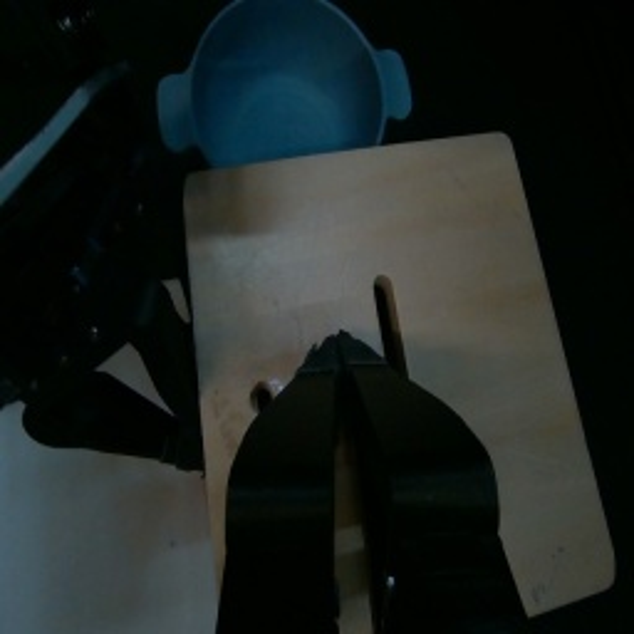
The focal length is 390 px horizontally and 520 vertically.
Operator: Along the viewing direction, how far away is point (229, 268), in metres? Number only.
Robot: 0.145
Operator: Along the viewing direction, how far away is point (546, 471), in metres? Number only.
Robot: 0.149
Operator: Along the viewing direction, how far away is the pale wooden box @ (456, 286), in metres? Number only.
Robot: 0.156
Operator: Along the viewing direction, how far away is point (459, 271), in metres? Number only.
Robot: 0.157
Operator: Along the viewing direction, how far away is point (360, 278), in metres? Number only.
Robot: 0.151
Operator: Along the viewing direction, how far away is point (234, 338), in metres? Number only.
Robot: 0.141
